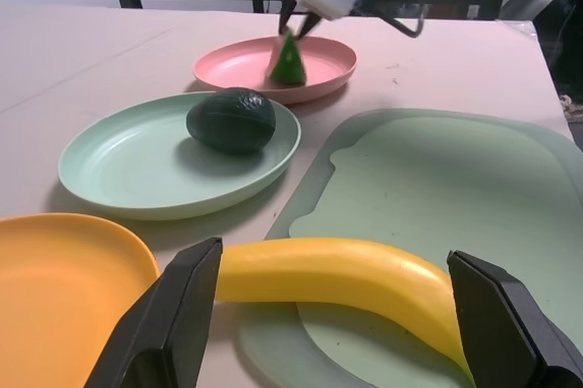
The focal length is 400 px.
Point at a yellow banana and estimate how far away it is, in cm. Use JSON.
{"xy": [385, 280], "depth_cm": 18.7}
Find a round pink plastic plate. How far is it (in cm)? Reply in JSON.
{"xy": [235, 65], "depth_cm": 50.6}
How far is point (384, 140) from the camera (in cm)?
35.1
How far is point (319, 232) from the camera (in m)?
0.26
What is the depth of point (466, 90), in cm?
42.6
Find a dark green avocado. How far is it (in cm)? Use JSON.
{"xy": [233, 121], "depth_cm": 31.4}
